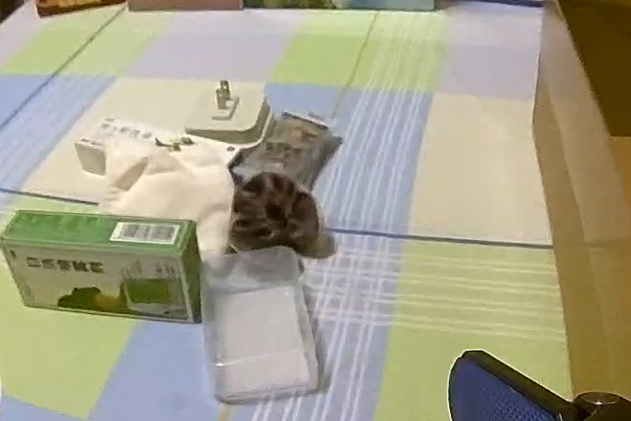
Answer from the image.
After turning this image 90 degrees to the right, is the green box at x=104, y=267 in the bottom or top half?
top
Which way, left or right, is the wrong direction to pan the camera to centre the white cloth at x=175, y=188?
right
